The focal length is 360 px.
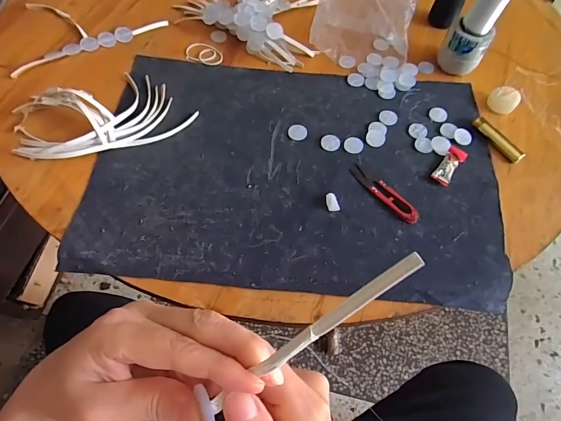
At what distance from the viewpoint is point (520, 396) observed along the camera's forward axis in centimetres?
94.0

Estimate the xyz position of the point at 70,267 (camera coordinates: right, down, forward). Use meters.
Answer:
(-0.228, 0.063, 0.390)

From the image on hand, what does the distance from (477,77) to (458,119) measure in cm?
11.2

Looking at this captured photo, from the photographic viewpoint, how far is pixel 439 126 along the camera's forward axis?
50.5 cm

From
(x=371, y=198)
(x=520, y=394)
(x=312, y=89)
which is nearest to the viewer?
(x=371, y=198)

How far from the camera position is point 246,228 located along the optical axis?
0.415m

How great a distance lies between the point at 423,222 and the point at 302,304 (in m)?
0.180

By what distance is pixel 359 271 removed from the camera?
38.7cm

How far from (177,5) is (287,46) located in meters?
0.201

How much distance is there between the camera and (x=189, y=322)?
0.168 meters

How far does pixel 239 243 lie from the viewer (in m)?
0.403

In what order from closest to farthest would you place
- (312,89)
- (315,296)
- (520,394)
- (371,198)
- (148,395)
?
(148,395) < (315,296) < (371,198) < (312,89) < (520,394)

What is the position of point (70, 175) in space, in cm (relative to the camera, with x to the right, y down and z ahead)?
(-25.4, -4.0, 44.5)

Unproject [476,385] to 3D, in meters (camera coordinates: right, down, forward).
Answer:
(0.296, 0.266, 0.507)

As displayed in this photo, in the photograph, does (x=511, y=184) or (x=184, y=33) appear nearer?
(x=511, y=184)

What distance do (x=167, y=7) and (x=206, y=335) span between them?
0.617 meters

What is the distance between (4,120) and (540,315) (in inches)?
53.06

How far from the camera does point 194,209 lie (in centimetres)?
42.7

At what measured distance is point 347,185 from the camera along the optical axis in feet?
1.475

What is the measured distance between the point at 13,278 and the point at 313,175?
73.0cm

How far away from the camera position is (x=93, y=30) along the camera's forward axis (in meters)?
0.584

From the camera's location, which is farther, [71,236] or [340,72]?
[340,72]

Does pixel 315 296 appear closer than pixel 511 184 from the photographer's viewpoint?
Yes
